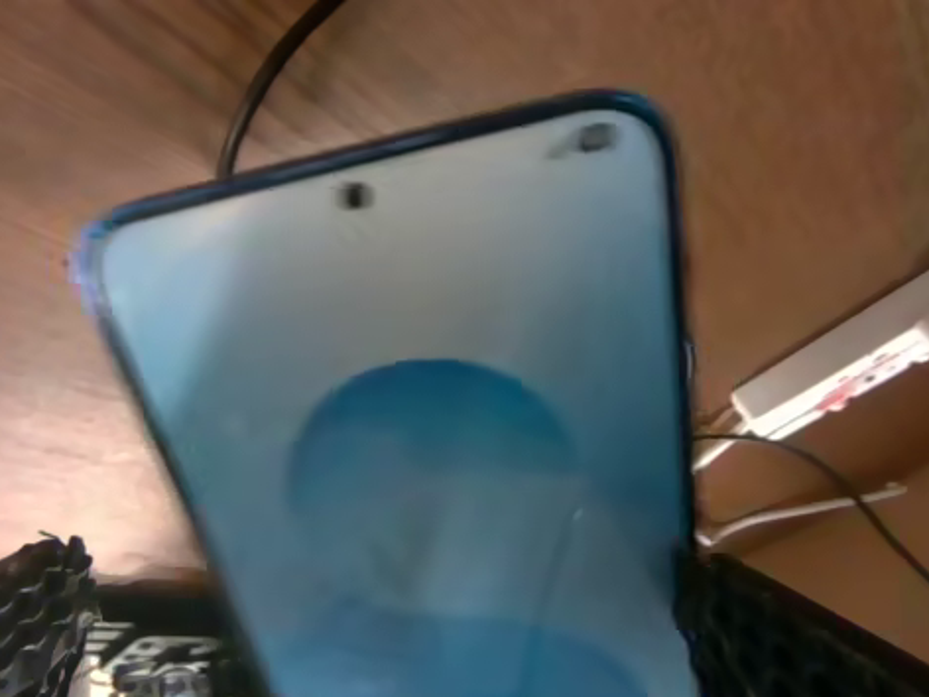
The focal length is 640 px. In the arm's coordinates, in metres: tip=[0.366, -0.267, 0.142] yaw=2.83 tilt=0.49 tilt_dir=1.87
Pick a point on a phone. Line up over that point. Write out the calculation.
Phone: at (416, 394)
Spot straight below the gripper: (372, 525)
Error right in the image ~ 0.009 m
Error up in the image ~ 0.022 m
Image right, in the arm's axes = (cos(yaw), sin(yaw)) = (cos(2.83), sin(2.83)) = (-0.952, 0.307)
Image up, in the arm's axes = (-sin(yaw), cos(yaw)) = (-0.307, -0.952)
Move = error right * image right + error up * image up = 0.009 * (-0.952, 0.307) + 0.022 * (-0.307, -0.952) = (-0.015, -0.018) m
New position = tip + move = (0.366, -0.267) + (-0.015, -0.018) = (0.351, -0.285) m
Length of the move = sqrt((-0.015)**2 + (-0.018)**2) = 0.023 m
Already lined up (within 0.02 m)? 0.023 >= 0.02, so no
